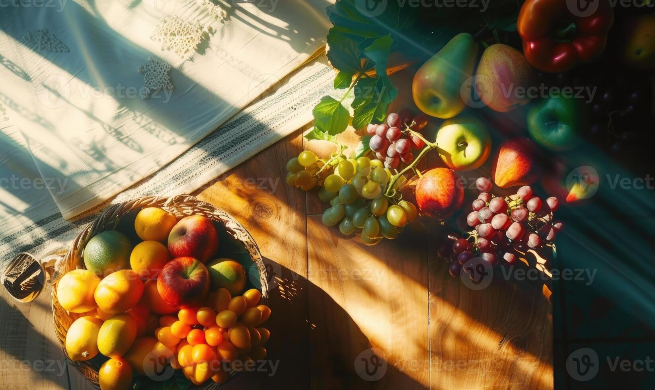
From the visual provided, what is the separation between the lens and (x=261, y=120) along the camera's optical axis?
110cm

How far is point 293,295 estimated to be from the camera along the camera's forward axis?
109 cm

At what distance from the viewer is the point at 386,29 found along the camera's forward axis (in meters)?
0.98

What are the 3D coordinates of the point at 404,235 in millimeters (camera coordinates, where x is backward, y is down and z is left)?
(-1107, 108, -203)

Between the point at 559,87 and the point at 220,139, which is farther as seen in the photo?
the point at 220,139

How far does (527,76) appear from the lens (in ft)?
3.01

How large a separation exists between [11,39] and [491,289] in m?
1.41

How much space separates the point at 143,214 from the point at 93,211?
0.26m

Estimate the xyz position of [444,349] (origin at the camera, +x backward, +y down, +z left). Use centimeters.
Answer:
(-111, 41, -31)

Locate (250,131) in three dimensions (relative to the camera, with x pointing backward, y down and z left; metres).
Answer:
(-1.10, -0.17, 0.20)

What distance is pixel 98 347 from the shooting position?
0.86 metres

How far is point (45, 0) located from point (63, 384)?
3.26ft

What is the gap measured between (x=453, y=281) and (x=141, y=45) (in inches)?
40.2

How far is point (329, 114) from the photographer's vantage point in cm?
102

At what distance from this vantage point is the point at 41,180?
3.62 ft

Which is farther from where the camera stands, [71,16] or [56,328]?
[71,16]

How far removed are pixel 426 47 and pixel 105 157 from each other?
0.86 meters

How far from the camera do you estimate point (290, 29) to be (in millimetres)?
1088

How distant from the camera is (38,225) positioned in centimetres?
110

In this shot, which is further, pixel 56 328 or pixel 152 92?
pixel 152 92

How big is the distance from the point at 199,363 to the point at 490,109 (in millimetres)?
852
